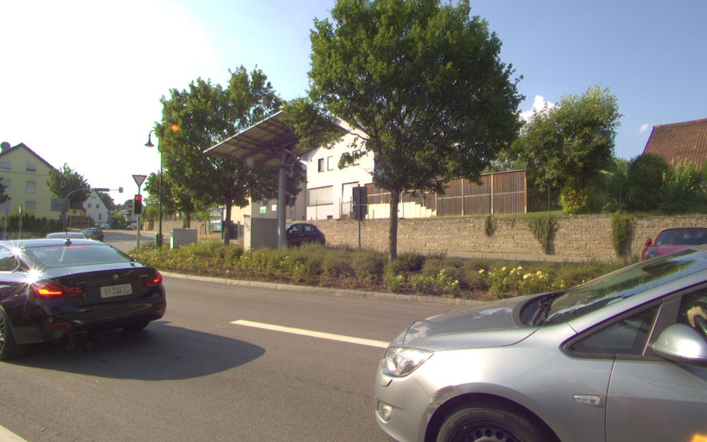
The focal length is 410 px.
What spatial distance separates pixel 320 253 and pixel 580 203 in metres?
16.0

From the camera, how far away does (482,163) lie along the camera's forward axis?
1091 centimetres

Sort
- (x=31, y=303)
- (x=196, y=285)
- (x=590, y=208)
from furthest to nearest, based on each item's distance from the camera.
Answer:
(x=590, y=208), (x=196, y=285), (x=31, y=303)

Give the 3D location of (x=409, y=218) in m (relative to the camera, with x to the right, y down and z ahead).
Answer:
(4.15, -0.18, 30.76)

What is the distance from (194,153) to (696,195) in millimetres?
21732

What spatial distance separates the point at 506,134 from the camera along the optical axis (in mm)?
9306

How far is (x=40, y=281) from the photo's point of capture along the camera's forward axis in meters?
4.63

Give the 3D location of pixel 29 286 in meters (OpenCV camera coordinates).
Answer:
(-3.72, 0.73, 4.61)

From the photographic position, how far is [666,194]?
19116 millimetres

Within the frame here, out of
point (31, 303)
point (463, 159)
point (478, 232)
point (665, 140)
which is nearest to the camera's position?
point (31, 303)

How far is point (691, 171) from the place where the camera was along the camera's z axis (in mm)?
18499

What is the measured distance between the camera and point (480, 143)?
9.40 metres

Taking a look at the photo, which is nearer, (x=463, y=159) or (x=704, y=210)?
(x=463, y=159)

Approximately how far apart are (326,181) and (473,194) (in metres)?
18.6

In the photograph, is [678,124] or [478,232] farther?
[678,124]

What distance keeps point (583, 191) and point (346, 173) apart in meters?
22.4

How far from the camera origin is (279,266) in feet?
40.2

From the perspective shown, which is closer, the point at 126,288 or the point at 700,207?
the point at 126,288

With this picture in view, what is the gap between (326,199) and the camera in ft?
139

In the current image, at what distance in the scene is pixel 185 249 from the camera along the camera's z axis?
19.9 m

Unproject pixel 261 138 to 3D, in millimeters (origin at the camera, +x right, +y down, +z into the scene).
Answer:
(-3254, -2802, 14414)

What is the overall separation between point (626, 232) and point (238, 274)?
55.5ft

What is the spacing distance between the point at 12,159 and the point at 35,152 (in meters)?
2.84
